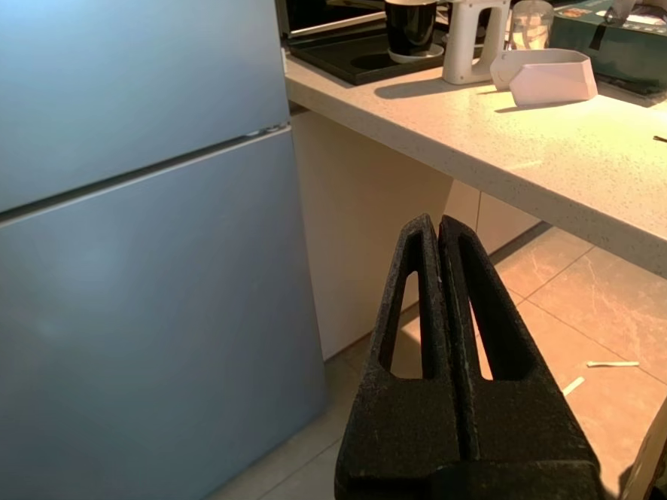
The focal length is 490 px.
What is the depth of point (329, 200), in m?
1.07
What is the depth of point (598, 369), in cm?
139.5
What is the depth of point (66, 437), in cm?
77.9
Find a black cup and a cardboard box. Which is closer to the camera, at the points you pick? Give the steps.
Black cup: pixel (412, 9), depth ≈ 82.6 cm
Cardboard box: pixel (646, 52), depth ≈ 74.1 cm
Comparison: 74.1 < 82.6
Closer to the camera: cardboard box
